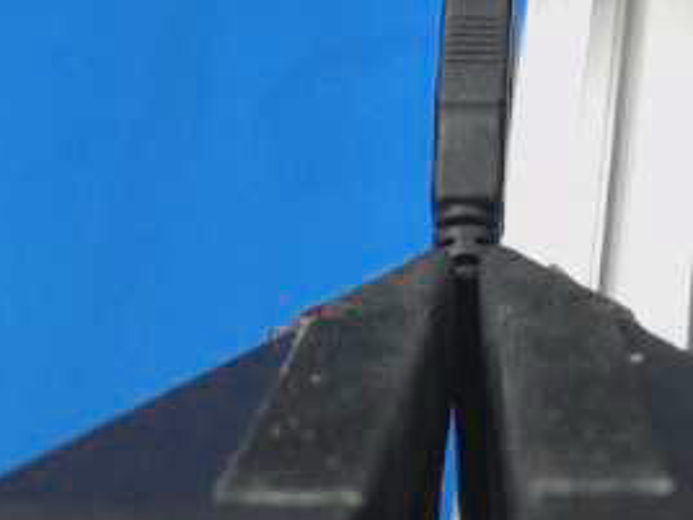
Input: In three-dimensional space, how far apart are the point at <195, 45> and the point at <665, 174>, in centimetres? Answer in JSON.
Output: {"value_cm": 8.6}
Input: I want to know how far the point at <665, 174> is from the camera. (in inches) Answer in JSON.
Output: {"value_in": 9.6}
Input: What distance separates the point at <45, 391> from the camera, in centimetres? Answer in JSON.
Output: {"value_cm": 25.4}
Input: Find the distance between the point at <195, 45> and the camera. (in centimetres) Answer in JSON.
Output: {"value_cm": 28.5}
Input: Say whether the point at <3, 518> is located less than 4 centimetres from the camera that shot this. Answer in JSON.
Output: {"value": false}
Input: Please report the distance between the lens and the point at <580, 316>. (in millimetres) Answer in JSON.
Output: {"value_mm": 117}
